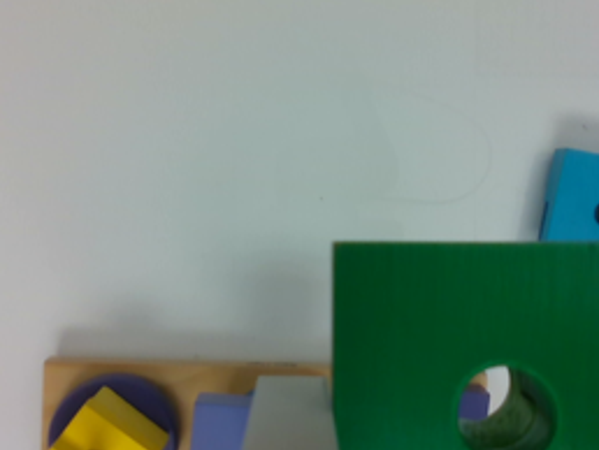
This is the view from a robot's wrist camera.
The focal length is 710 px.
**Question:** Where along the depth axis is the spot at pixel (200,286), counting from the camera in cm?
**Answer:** 46.5 centimeters.

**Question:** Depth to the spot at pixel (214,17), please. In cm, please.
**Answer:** 45.5 centimeters.

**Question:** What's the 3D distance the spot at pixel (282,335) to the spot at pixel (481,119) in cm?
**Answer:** 19.1 centimeters.

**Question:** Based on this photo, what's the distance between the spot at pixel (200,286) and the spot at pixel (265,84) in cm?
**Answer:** 13.7 centimeters.

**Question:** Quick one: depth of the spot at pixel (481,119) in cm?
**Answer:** 46.0 centimeters.

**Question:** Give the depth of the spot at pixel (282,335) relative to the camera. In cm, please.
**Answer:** 46.6 centimeters.

